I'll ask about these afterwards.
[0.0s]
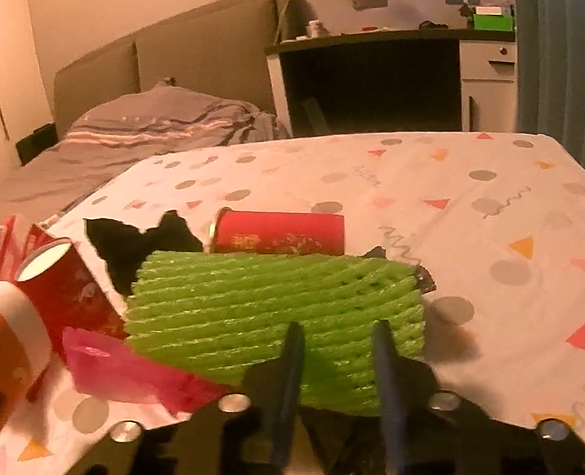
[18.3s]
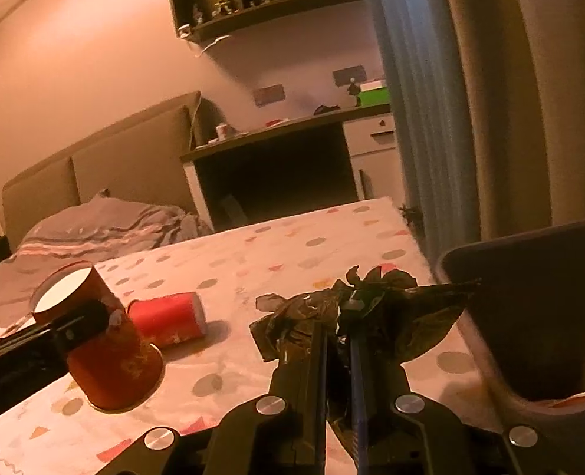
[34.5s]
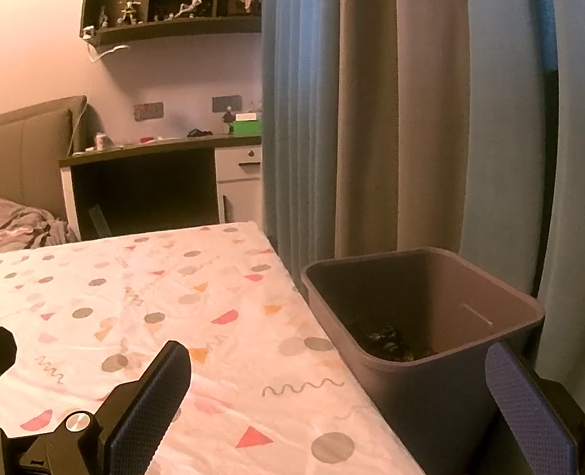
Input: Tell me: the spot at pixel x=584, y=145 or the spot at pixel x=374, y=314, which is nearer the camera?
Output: The spot at pixel x=584, y=145 is in front.
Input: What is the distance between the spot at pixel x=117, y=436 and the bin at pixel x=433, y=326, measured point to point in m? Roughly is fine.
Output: Just about 0.54 metres.
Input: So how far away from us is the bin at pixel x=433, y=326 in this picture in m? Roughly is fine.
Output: 0.53 metres or so.
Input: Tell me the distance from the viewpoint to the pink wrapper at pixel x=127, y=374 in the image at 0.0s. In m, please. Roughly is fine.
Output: 0.15 metres, roughly.
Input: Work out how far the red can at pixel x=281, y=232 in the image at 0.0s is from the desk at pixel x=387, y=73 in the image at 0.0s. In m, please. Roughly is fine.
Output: Around 1.35 metres, point to point.
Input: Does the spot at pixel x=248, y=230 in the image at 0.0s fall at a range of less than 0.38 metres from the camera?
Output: Yep
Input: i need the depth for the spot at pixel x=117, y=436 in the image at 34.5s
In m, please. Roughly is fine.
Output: Somewhere near 0.07 metres.
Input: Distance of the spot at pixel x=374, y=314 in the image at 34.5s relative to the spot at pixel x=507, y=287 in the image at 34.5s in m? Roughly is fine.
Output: 0.20 metres or so.
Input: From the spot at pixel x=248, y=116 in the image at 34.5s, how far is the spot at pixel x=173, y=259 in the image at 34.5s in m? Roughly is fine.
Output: Roughly 1.37 metres in a straight line.
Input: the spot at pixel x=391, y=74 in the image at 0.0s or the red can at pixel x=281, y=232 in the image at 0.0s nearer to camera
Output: It looks like the red can at pixel x=281, y=232 in the image at 0.0s is nearer.
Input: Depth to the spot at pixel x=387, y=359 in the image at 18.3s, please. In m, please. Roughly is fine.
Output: Somewhere near 0.10 metres.
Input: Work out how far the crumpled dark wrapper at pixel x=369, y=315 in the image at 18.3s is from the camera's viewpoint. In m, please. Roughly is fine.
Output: Approximately 0.13 metres.
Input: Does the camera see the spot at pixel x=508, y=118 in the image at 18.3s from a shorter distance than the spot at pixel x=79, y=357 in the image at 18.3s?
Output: Nope
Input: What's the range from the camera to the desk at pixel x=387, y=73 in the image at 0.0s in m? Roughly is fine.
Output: 1.34 metres, roughly.
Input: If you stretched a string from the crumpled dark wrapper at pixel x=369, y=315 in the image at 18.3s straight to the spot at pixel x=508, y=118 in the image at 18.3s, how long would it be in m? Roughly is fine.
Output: roughly 0.43 metres
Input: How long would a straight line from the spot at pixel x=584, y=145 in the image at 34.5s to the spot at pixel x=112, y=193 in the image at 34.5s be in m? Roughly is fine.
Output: Straight line: 1.87 metres.
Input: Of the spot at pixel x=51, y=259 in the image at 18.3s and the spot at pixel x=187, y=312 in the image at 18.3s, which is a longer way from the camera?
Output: The spot at pixel x=51, y=259 in the image at 18.3s is deeper.
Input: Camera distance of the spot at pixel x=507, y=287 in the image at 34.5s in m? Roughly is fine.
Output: 0.39 metres.
